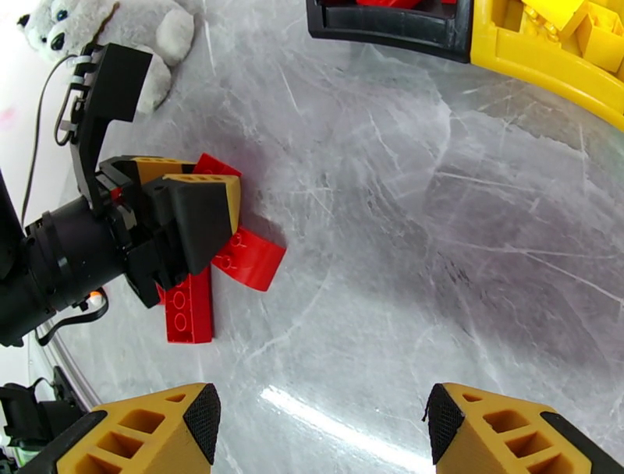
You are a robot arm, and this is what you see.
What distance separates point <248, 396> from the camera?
21.1 cm.
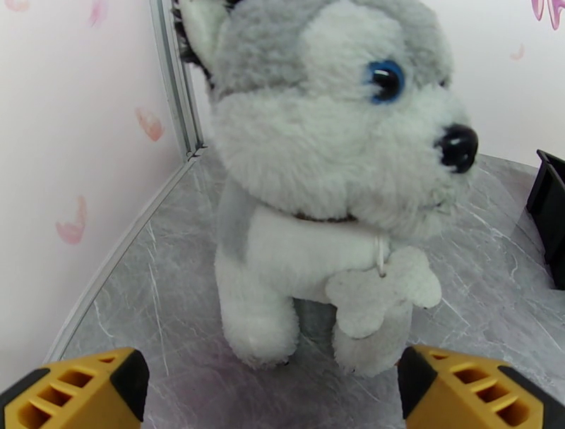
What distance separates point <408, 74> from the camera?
7.4 cm.
